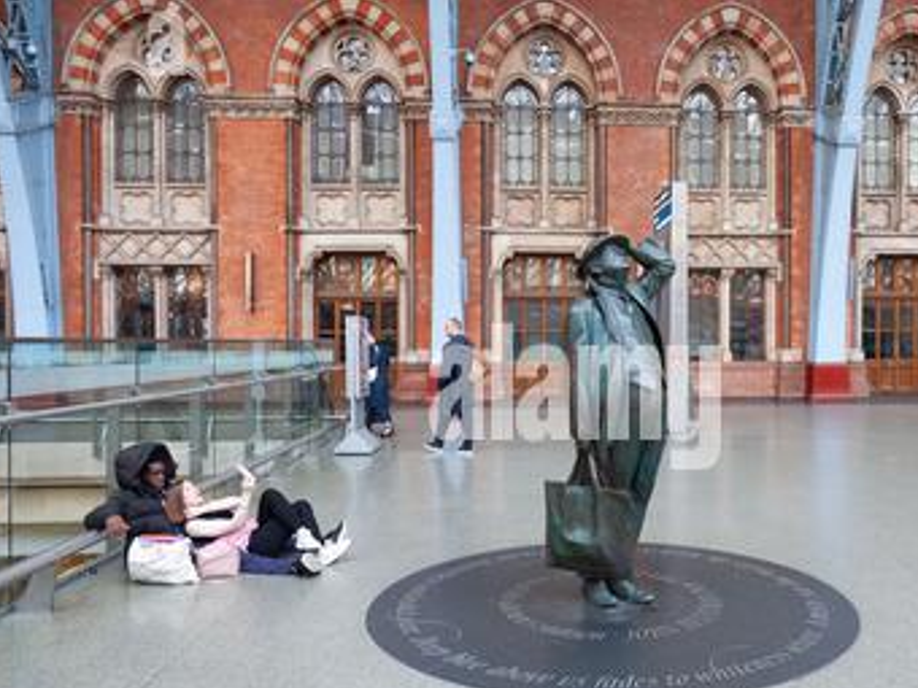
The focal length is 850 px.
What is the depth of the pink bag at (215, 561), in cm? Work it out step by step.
Edge pixels: (195, 558), (241, 558)
True span: about 28.3 cm
Span in pixels = 241 - 195 = 46 px
Depth = focal length * true span / span in pixels = 850 * 28.3 / 46 = 522.9 cm
